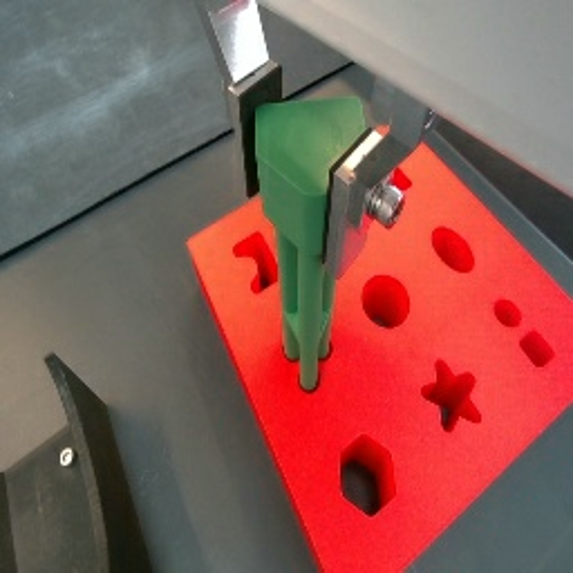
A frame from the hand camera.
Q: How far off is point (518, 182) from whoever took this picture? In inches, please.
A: 13.5
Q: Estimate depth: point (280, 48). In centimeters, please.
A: 44.3
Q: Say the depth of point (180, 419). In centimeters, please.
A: 27.9
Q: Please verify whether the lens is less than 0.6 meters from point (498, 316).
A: Yes
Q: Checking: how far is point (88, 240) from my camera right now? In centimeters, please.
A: 36.0
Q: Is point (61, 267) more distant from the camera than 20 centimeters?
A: Yes
